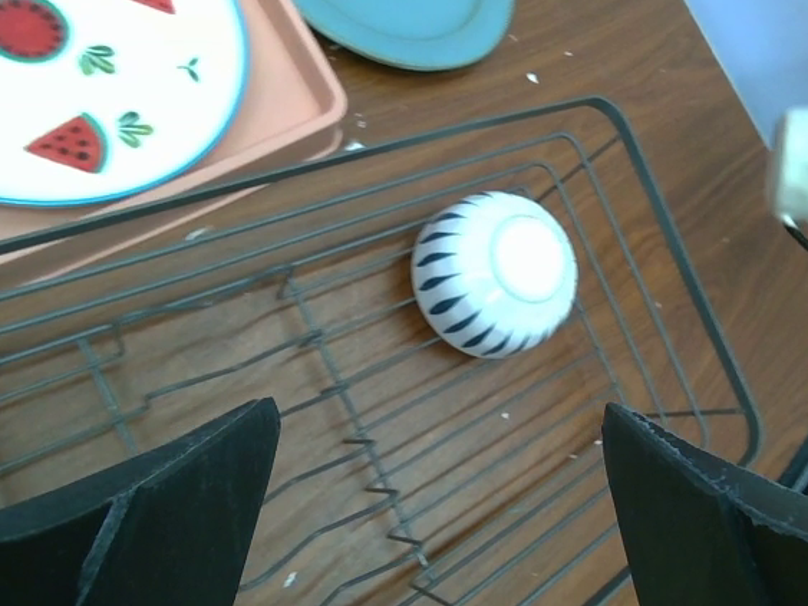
Would the gripper have to move left to line up with the bowl seen at (492, 259)? -> no
gripper left or right of the pink tray seen at (294, 104)? -> right
Tell me whether the dish rack seen at (438, 520) needs to go down or up in the image to reach the bowl seen at (492, 259). -> up
in the image, relative to the pink tray seen at (294, 104), is the dish rack seen at (438, 520) left or right? -> right
